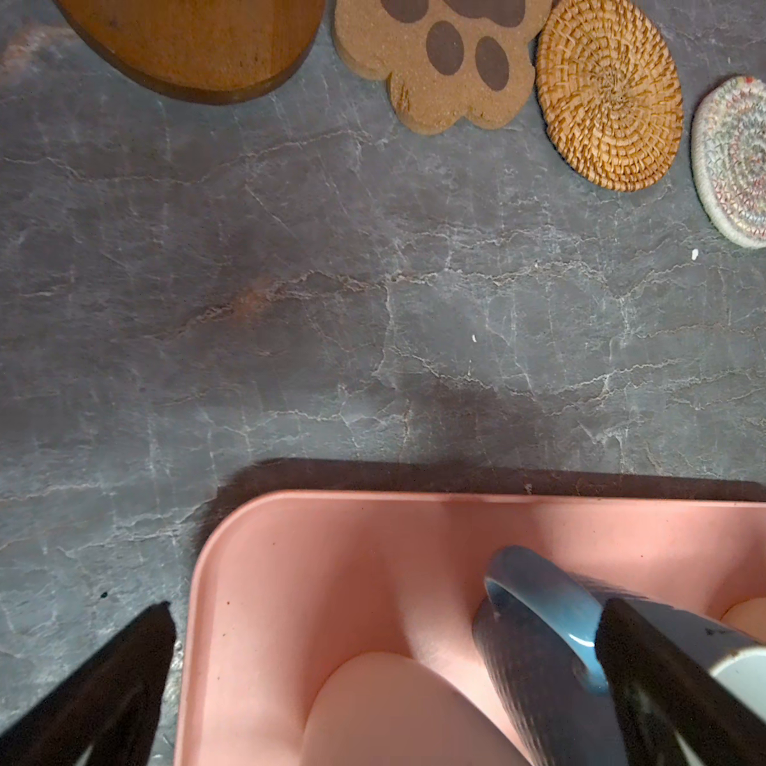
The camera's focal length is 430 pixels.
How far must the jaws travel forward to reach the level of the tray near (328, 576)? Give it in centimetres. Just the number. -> 7.1
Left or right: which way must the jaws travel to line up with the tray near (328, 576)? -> left
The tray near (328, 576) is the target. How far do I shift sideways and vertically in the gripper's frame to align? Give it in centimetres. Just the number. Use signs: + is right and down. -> [-2.3, 6.8]
